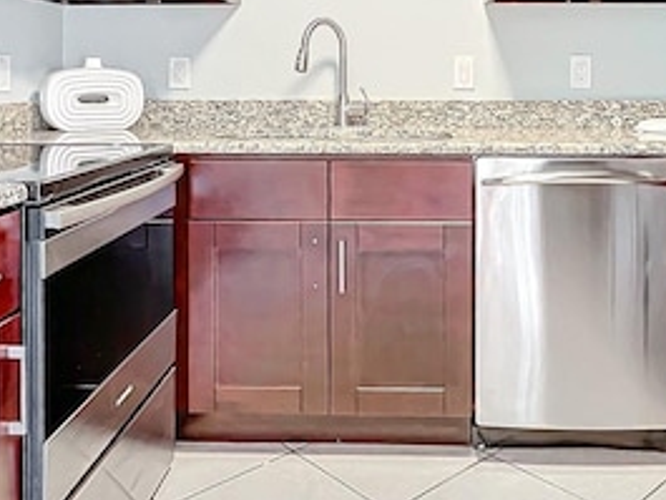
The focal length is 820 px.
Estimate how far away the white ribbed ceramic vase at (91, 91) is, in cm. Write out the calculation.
Opposite edges: (37, 96), (145, 96)
True size ≈ 34.2 cm
Apparent size = 145 - 37 = 108 px
Distance from the camera = focal length * true size / apparent size = 820 * 34.2 / 108 = 259.7 cm
